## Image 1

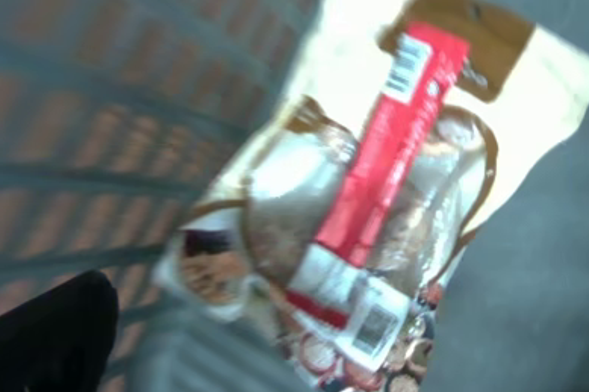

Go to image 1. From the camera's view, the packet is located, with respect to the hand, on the right.
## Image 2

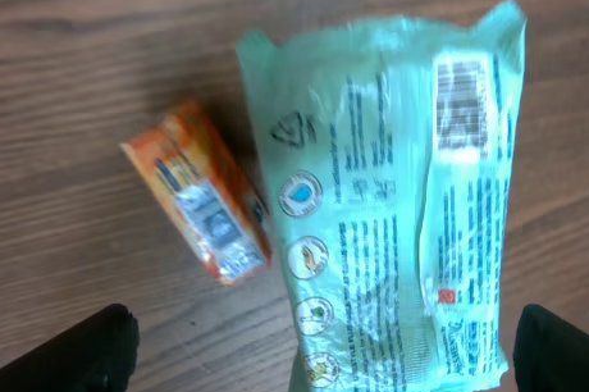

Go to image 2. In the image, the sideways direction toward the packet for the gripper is right.
